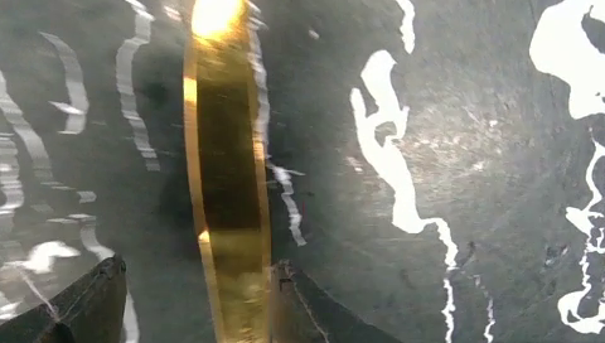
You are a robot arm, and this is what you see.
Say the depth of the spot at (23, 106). 14.5 centimeters
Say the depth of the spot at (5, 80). 14.3 centimeters
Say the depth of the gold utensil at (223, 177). 15.2 centimeters
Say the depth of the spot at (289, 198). 15.8 centimeters
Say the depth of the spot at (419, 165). 15.6 centimeters
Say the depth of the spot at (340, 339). 8.8 centimeters
